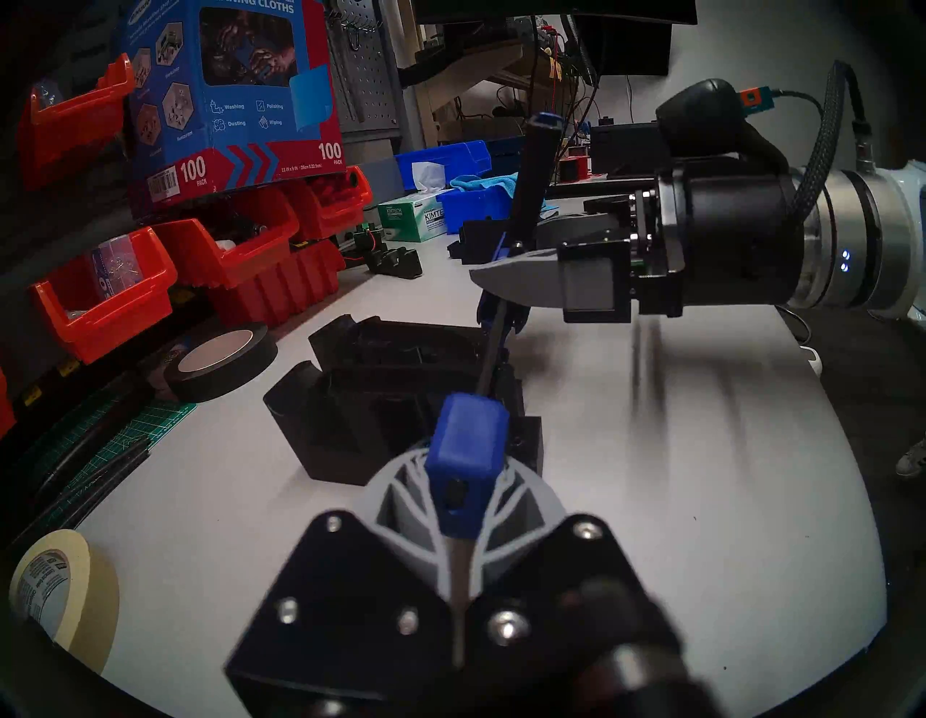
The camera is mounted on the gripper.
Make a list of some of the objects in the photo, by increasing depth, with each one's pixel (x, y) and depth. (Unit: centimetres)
- black plastic holder: [379, 389], 16.5 cm
- blue cleaning cloths box: [227, 95], 24.1 cm
- red plastic bin: [197, 259], 29.0 cm
- black tape roll: [221, 364], 29.4 cm
- red plastic bin: [325, 206], 39.3 cm
- red plastic bin: [308, 275], 43.5 cm
- blue plastic bin: [460, 206], 62.3 cm
- green tissue box: [418, 217], 63.9 cm
- blue plastic bin: [473, 157], 71.2 cm

